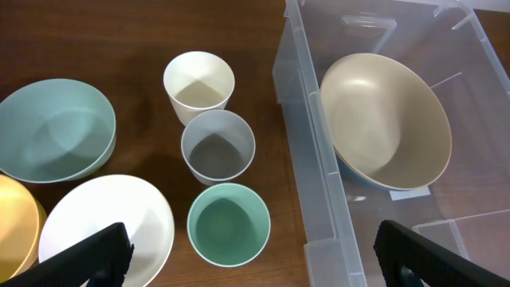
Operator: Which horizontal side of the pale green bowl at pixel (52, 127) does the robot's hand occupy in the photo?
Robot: right
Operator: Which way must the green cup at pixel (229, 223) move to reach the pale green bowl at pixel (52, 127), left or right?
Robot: left
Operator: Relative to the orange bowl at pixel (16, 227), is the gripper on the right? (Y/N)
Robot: Y
